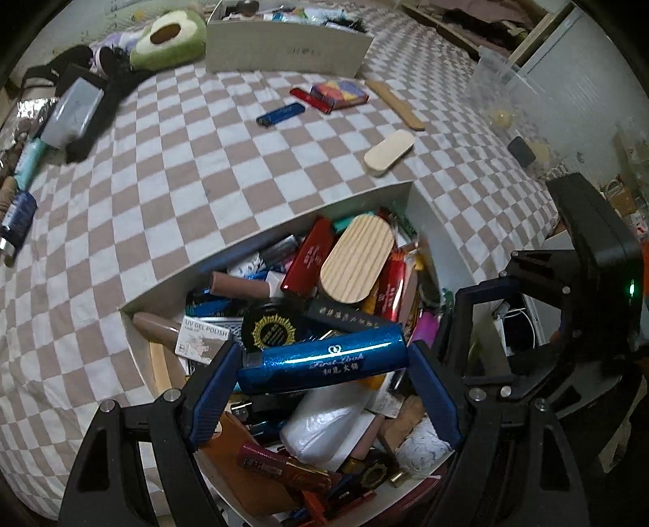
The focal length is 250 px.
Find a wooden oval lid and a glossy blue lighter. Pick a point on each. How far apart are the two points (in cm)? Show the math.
Wooden oval lid: pixel (350, 269), depth: about 20.1 cm
Glossy blue lighter: pixel (370, 352), depth: about 11.3 cm
Difference across the image: about 4.1 cm
Depth difference = 20.1 - 11.3 = 8.8 cm
Distance = sqrt(difference across the image^2 + depth difference^2) = sqrt(4.1^2 + 8.8^2) = 9.7 cm
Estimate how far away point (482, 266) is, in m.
0.298
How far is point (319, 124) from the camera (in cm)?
31.6
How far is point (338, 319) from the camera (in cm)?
18.8
